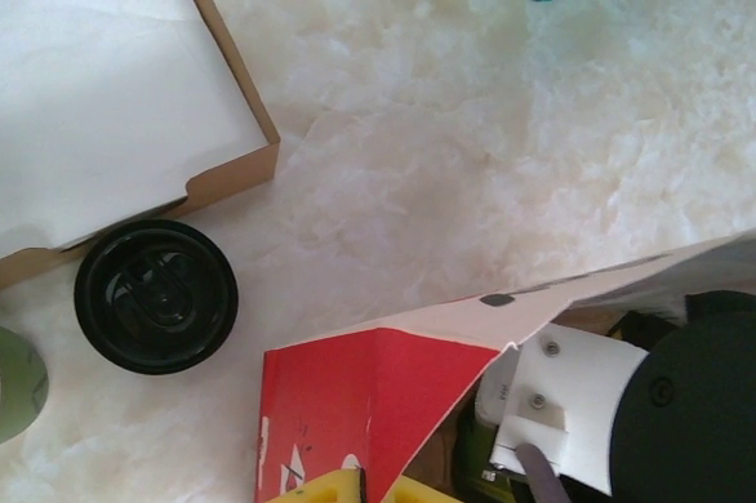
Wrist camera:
Should a helper move the black round lid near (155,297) left or right, as seen here, to put it in line with the gripper?
right
In this gripper-camera shot, is the cardboard box near (221,181) positioned within 0.4 metres of the fingertips, measured point to point?
yes
which way does the black round lid move in the image to get to the cardboard box near (221,181), up or down?
up
